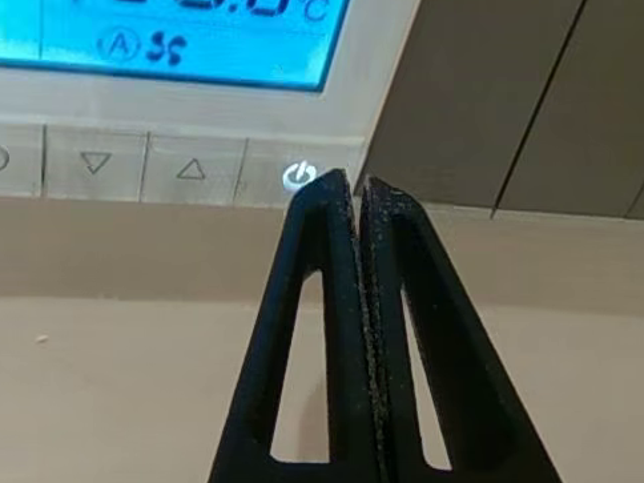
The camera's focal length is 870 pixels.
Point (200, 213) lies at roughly 18 centimeters from the camera.
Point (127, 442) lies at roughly 23 centimeters from the camera.
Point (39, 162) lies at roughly 14 centimeters from the camera.
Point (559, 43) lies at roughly 15 centimeters from the camera.
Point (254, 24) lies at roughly 13 centimeters from the camera.
